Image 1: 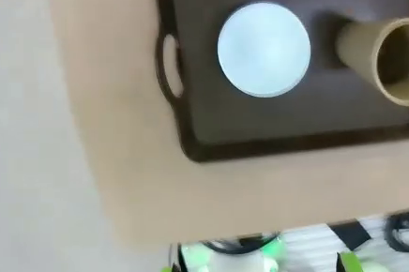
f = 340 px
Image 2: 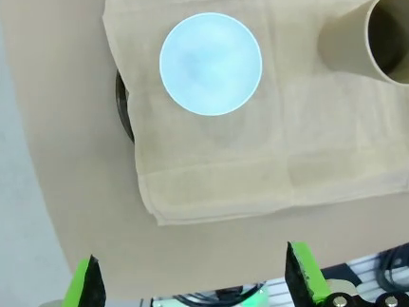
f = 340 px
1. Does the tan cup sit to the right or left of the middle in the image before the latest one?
Right
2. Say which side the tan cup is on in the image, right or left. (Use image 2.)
Right
